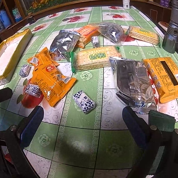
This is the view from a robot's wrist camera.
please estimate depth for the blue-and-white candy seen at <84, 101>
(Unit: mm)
~138 mm
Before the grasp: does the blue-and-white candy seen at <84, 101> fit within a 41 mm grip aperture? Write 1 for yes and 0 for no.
1
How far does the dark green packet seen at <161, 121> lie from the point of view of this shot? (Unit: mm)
~101 mm
